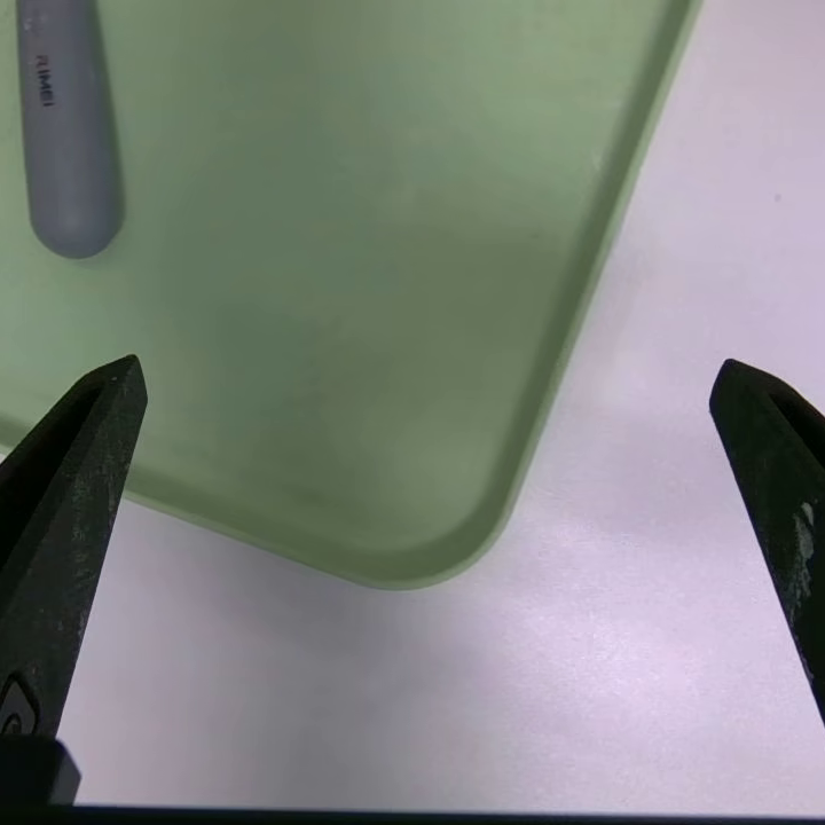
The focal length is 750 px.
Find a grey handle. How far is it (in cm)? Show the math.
Location: (72, 173)
Edge pixels: (23, 131), (111, 122)
Span in pixels = √((111 − 23)² + (131 − 122)²) = 88 px
True span ≈ 2.3 cm
Depth = focal length × true span / span in pixels = 750 × 2.3 / 88 = 19.6 cm
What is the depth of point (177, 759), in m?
0.239
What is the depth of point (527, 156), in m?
0.208
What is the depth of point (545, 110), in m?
0.207
